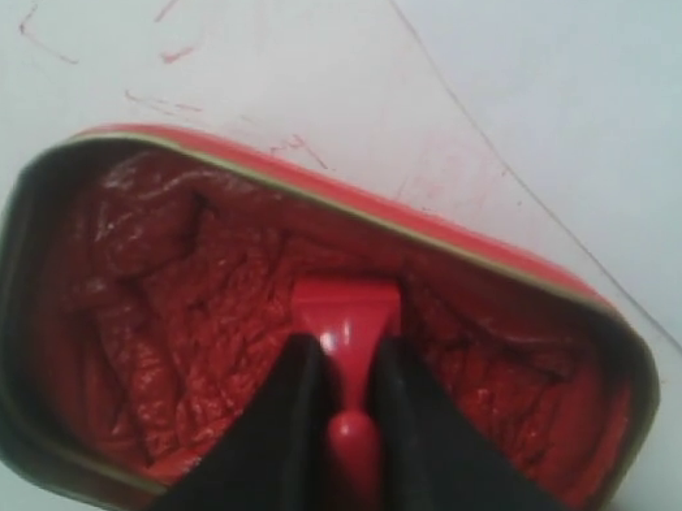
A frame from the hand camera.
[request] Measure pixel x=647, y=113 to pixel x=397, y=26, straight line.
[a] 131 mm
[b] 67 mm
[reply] b
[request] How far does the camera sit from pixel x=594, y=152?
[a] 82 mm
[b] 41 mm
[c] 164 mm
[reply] c
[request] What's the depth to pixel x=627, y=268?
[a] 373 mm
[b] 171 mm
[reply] b
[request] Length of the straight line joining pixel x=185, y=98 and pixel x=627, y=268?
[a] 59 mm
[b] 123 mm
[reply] b
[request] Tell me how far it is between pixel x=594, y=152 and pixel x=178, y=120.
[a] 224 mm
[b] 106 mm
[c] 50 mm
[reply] b
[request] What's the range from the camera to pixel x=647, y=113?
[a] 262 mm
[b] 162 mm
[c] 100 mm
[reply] b
